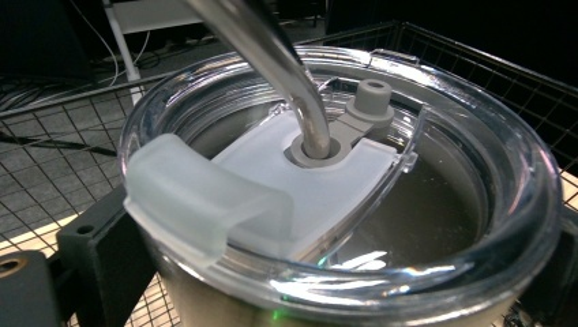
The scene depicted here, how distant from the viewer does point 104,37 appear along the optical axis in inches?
63.75

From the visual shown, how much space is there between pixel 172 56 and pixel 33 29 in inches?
27.94

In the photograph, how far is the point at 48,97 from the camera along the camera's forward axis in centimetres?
155.4

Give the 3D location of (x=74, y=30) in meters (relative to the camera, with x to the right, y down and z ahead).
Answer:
(-0.933, -0.579, 1.274)

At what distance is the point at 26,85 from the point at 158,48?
29.08 inches

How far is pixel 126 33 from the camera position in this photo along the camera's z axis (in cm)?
157.1

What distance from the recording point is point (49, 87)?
1617mm

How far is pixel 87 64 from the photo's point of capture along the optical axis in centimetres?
138.7

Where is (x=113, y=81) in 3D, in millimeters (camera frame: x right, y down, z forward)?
(-984, -465, 1649)

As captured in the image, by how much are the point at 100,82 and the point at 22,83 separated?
0.427 m

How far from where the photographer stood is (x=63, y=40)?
130.9 cm

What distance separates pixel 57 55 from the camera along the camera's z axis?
1.371m

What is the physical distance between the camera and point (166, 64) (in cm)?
182.3

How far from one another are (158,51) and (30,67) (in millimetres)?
689
